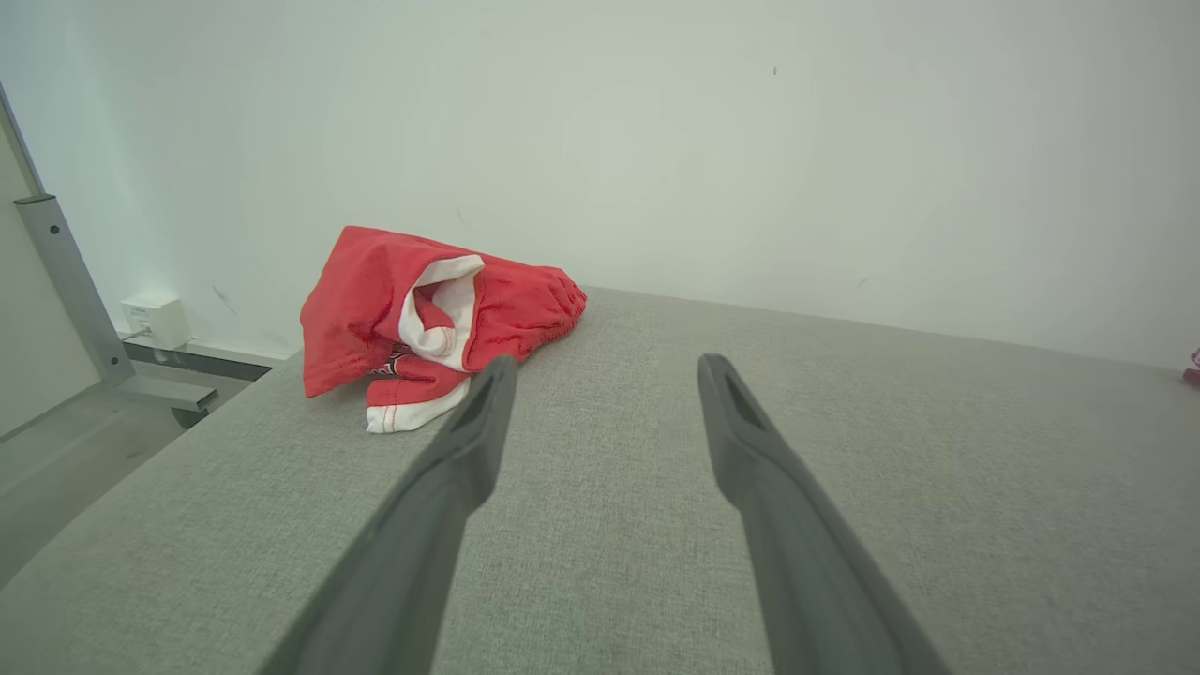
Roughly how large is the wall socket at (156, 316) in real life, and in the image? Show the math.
Real span ≈ 11.9 cm
Opposite edges: (145, 290), (170, 349)
Span in pixels = √((170 - 145)² + (349 - 290)²) = 64 px
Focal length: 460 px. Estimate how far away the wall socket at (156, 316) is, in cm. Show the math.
Distance from the camera = focal length × real span / span in pixels = 460 × 11.9 / 64 = 85.5 cm
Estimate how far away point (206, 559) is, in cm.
21.2
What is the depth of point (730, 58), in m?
0.539
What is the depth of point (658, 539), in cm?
23.0
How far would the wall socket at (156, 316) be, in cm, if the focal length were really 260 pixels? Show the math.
Distance from the camera = focal length × real span / span in pixels = 260 × 11.9 / 64 = 48.3 cm
